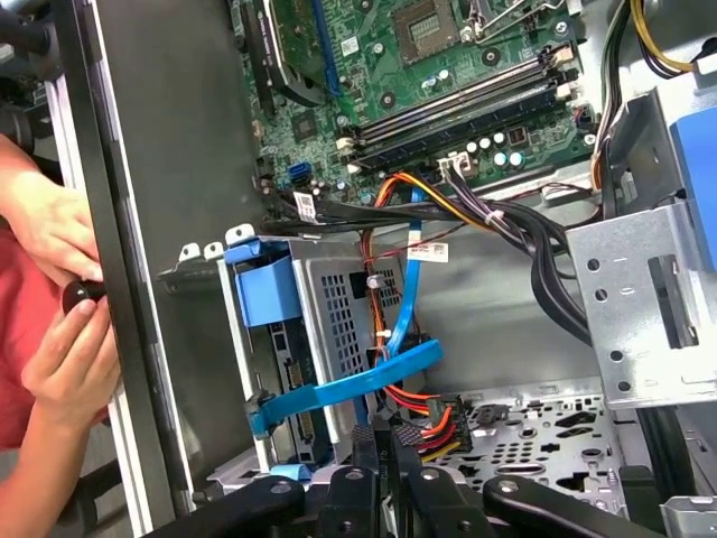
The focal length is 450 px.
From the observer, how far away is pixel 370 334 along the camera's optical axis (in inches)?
10.49

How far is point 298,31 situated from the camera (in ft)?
0.991

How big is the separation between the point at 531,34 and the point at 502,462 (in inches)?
10.08

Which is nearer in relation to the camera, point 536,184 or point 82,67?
point 82,67

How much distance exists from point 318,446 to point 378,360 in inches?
2.59

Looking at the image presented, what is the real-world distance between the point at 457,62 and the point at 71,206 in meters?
0.413

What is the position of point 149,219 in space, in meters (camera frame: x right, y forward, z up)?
(-0.111, 0.238, 0.030)

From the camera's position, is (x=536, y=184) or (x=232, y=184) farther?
(x=232, y=184)

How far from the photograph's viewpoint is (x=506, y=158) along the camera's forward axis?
0.289m

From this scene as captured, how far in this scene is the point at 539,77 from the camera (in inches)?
10.73

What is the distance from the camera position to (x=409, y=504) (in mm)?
108

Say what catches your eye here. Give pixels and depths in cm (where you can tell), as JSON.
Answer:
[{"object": "disk", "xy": [288, 377], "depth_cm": 21.0}, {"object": "black power connector", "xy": [435, 425]}, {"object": "flat blue cable", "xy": [370, 381]}]

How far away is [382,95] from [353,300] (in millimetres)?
164

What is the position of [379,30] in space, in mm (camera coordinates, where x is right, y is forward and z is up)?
(17, 326, 179)

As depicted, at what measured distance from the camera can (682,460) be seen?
0.494 ft

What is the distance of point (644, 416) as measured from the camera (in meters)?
0.158

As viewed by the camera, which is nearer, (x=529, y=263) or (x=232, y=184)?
(x=529, y=263)

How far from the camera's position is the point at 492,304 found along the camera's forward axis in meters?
0.318
